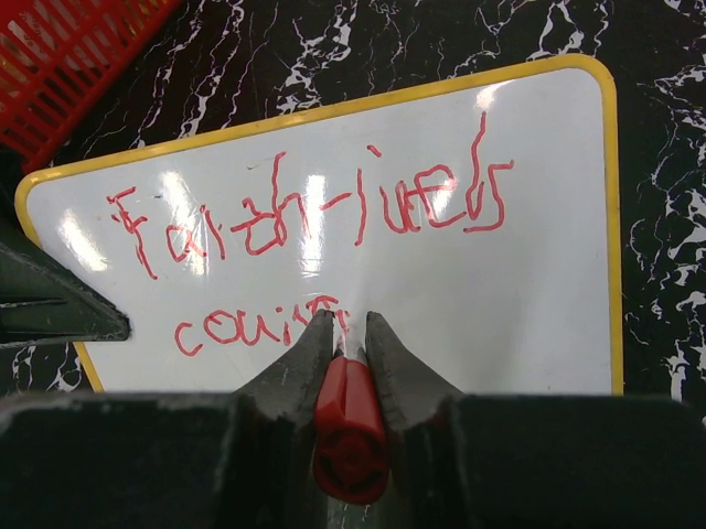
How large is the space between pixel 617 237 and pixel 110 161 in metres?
0.256

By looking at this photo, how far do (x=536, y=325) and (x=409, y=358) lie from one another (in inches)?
5.76

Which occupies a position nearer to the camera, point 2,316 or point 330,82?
point 2,316

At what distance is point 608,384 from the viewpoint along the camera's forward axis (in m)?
0.230

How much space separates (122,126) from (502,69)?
0.414 meters

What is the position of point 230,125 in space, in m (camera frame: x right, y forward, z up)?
(-0.126, 0.426, 0.143)

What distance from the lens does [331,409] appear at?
0.243ft

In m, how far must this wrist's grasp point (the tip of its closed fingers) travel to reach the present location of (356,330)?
0.086

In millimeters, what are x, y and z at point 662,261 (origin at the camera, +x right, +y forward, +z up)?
(211, 295, 5)

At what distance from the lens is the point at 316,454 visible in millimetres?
70

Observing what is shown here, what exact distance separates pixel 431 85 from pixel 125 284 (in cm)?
19.2

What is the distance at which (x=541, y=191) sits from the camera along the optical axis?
206 millimetres

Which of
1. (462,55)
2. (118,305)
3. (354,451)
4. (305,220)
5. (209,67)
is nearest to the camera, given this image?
(354,451)

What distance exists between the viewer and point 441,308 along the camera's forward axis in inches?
8.90

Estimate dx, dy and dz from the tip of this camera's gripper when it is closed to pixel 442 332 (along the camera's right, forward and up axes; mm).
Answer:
(47, 80, -14)

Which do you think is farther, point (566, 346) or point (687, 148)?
point (687, 148)

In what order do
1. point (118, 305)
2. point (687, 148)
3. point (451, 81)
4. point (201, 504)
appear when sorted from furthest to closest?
point (687, 148)
point (118, 305)
point (451, 81)
point (201, 504)

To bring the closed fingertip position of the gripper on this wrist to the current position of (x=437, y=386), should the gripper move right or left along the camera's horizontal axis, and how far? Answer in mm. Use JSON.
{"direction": "right", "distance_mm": 17}

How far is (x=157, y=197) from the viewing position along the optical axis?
220 mm

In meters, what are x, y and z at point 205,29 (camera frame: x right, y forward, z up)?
(-0.174, 0.490, 0.275)

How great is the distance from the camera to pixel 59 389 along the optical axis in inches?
13.86

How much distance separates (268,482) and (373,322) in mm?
84

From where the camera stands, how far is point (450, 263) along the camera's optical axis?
0.220 m

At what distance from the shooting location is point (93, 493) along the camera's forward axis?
0.099ft

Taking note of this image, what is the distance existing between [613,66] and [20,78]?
532 mm

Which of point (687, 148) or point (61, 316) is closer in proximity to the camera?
point (61, 316)

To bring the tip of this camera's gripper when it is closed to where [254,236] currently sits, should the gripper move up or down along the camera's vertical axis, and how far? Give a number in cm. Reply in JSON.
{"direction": "up", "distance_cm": 3.6}
